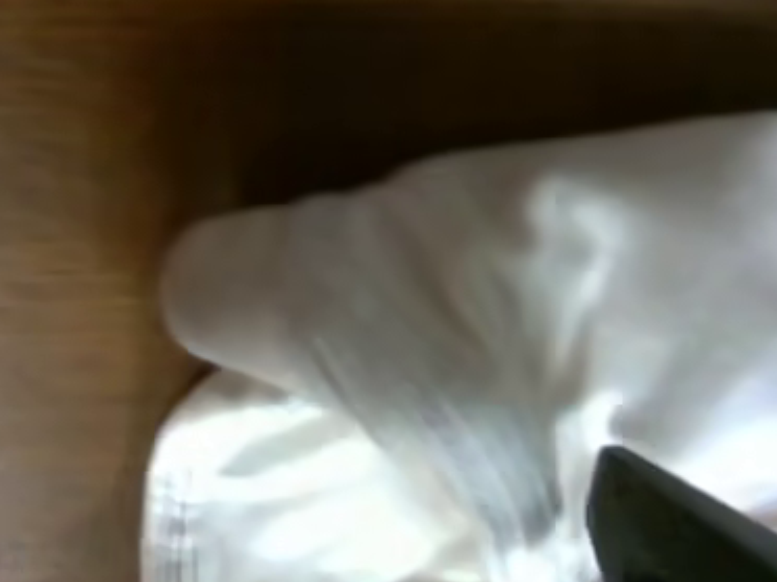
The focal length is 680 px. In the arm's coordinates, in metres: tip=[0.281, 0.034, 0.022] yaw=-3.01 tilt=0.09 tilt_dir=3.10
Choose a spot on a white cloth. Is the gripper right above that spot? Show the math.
White cloth: pixel (667, 288)
Going straight down, the gripper lands at: (273, 378)
Error right in the image ≈ 0.063 m
Error up in the image ≈ 0.019 m
Image right, in the arm's axes = (cos(yaw), sin(yaw)) = (cos(-3.01), sin(-3.01)) = (-0.991, -0.131)
Image up, in the arm's axes = (-sin(yaw), cos(yaw)) = (0.131, -0.991)
Move = error right × image right + error up × image up = 0.063 × (-0.991, -0.131) + 0.019 × (0.131, -0.991) = (-0.060, -0.027) m
New position = tip + move = (0.281, 0.034) + (-0.060, -0.027) = (0.221, 0.007) m
Length of the move = √((-0.060)² + (-0.027)²) = 0.066 m
Lined up (within 0.02 m)? 0.066 ≥ 0.02, so no
